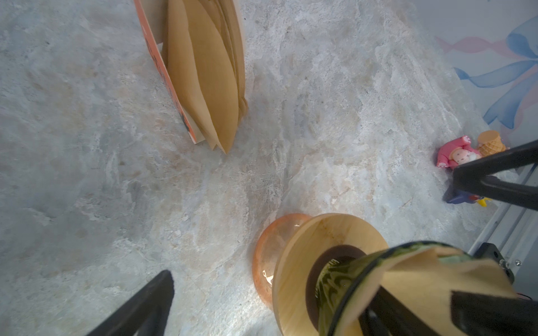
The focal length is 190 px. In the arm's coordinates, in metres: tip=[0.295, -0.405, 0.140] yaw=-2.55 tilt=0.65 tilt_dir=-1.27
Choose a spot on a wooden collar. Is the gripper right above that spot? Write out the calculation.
Wooden collar: at (303, 249)
Where the gripper would land: (238, 237)
Gap right in the image ≈ 0.034 m
Gap up in the image ≈ 0.006 m (measured in the arm's xy plane; from this camera angle, the point appears below the landing spot)
Image right, in the arm's axes = (cos(yaw), sin(yaw)) = (cos(-2.55), sin(-2.55)) = (-0.830, -0.558)
Image up, in the arm's axes = (-sin(yaw), cos(yaw)) = (0.558, -0.830)
Move = gap right * image right + gap up * image up = 0.034 * (-0.830, -0.558) + 0.006 * (0.558, -0.830) = (-0.025, -0.024) m
New position = tip + move = (0.295, -0.405) + (-0.025, -0.024) = (0.270, -0.429) m
Distance to move = sqrt((-0.025)^2 + (-0.024)^2) = 0.035 m
Lined up (within 0.02 m)? 0.035 >= 0.02, so no
